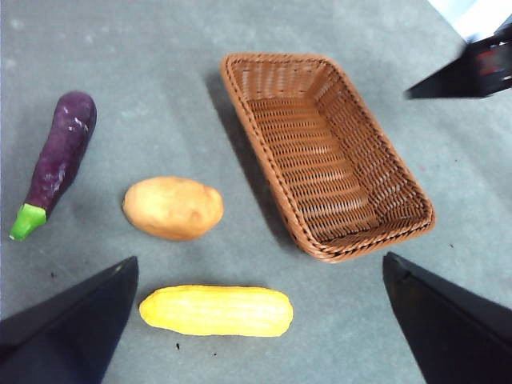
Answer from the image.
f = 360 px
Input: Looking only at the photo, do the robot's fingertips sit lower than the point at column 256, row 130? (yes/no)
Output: Yes.
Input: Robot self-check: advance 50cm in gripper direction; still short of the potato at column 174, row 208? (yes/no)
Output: No
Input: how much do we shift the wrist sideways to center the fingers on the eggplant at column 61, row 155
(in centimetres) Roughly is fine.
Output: Probably 19cm left.
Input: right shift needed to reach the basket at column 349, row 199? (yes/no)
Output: Yes
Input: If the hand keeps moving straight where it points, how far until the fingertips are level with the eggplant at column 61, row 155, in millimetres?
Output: It's 218mm.
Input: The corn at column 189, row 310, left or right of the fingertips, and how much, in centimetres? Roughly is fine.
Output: I'd say 6cm left.
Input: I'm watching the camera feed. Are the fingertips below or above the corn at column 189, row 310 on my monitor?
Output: The fingertips appear above the corn at column 189, row 310 in the picture.
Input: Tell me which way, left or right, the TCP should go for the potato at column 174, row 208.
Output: Easy: left.
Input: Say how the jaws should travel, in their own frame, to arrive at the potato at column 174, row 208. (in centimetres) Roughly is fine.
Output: Move 8cm left, 6cm down and 19cm forward.
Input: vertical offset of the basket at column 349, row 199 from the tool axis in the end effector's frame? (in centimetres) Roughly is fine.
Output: Go 10cm down.
